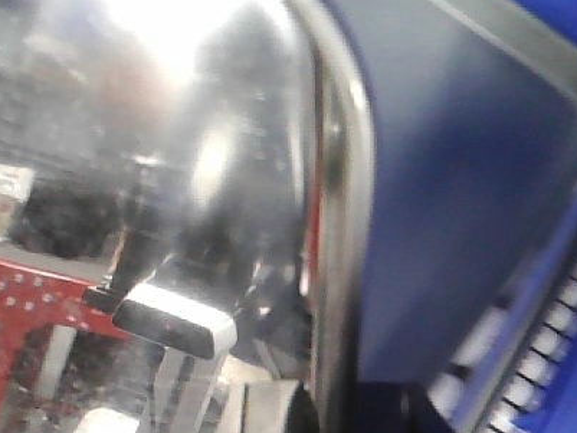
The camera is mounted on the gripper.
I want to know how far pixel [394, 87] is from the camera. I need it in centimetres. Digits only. 31.7
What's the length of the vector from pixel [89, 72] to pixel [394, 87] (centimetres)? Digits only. 15.8
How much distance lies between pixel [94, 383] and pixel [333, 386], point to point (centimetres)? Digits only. 17.1
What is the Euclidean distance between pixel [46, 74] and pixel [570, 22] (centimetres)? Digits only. 21.9
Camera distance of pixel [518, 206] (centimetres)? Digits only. 30.8
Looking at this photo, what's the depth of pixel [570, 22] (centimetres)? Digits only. 30.8
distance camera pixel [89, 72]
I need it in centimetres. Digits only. 19.6
